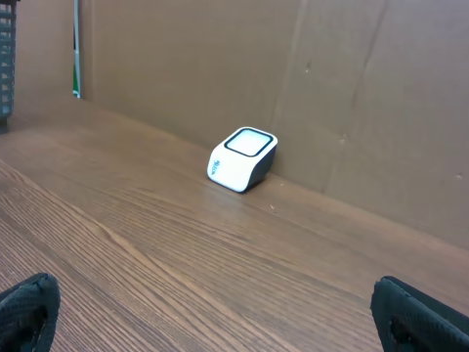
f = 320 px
Question: Would the white barcode scanner at pixel [241, 156] go between two walls 5.9 cm apart? Answer yes or no.
Answer: no

